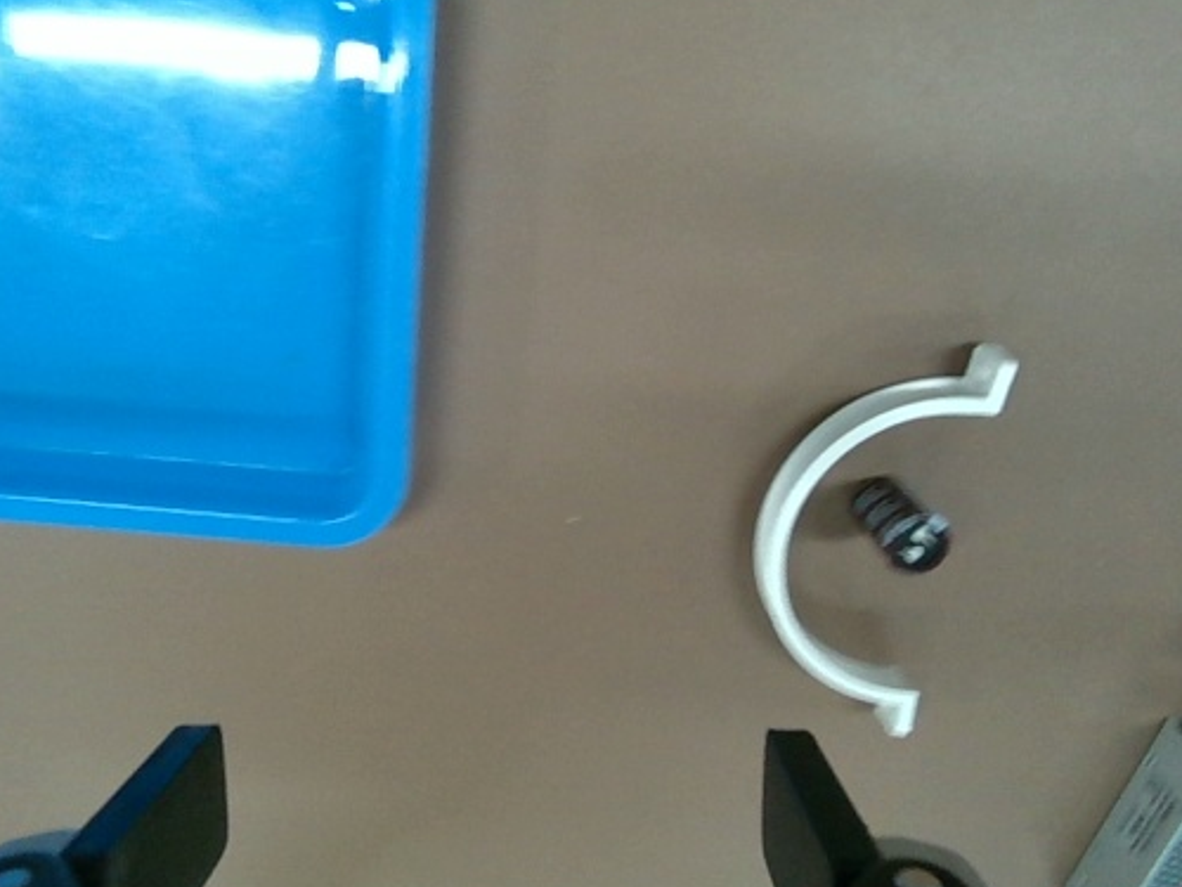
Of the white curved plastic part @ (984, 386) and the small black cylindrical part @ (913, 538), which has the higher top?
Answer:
The small black cylindrical part
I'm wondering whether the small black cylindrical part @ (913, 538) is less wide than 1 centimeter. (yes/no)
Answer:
No
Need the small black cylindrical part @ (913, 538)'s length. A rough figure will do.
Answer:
Roughly 5 centimeters
